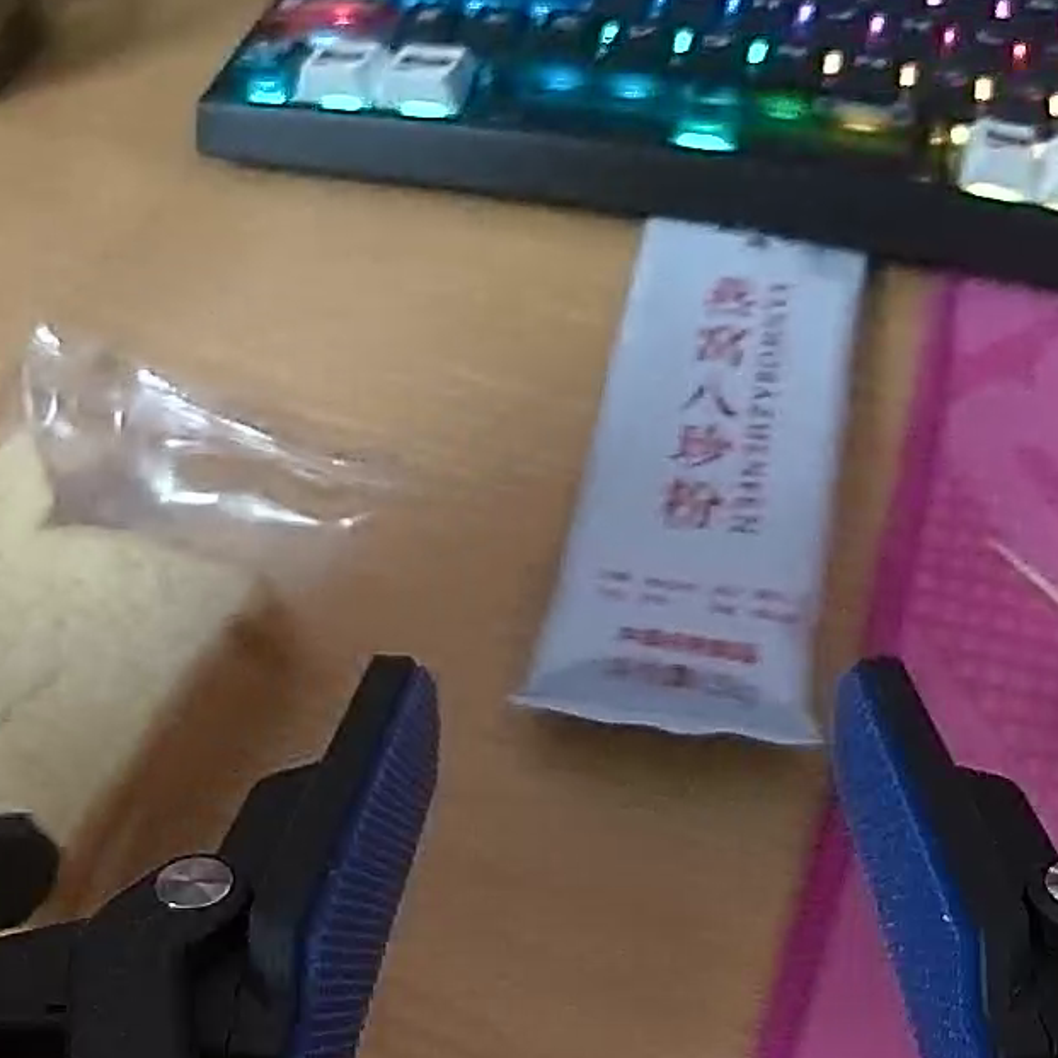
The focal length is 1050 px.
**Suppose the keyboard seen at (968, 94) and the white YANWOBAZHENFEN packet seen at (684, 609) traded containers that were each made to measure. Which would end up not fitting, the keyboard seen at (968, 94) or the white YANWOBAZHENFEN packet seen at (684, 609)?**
the keyboard

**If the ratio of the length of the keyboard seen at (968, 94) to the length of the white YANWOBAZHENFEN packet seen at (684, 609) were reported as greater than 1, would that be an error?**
no

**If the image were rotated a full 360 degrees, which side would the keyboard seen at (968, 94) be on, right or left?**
right

